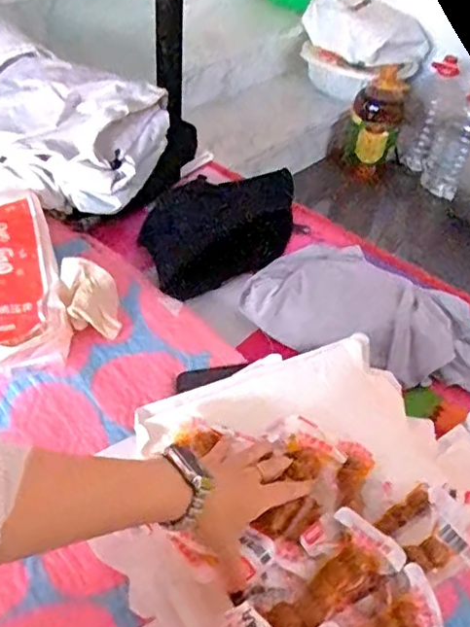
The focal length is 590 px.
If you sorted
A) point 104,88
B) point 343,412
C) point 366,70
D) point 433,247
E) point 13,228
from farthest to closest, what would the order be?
point 433,247, point 366,70, point 104,88, point 13,228, point 343,412

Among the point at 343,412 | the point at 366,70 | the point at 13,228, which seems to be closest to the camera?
the point at 343,412

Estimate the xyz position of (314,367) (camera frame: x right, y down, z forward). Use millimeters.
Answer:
(95, 65, 706)

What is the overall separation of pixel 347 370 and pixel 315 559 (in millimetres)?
237

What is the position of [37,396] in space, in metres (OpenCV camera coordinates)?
(-0.217, 0.091, 0.657)

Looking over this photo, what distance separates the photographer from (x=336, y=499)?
1.861ft

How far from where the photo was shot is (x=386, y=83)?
1.579 meters

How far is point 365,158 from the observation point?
1704 mm

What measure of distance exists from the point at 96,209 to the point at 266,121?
0.975 meters

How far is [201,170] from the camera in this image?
105.2 centimetres

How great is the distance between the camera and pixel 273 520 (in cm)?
53.1

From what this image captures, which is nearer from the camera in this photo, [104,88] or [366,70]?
[104,88]

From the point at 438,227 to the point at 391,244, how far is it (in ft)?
0.493

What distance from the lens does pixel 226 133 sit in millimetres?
1660

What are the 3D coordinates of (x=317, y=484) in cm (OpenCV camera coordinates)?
(7.9, 16.4, 56.3)

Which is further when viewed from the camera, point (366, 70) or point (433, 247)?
point (433, 247)

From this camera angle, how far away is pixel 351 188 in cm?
184.4

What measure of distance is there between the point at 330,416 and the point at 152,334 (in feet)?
0.778

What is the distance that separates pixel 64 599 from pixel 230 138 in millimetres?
1362

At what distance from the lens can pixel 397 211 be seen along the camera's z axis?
6.097 ft

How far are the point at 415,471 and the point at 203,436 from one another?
228 millimetres

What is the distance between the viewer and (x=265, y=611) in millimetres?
498

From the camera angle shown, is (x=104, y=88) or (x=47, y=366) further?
(x=104, y=88)
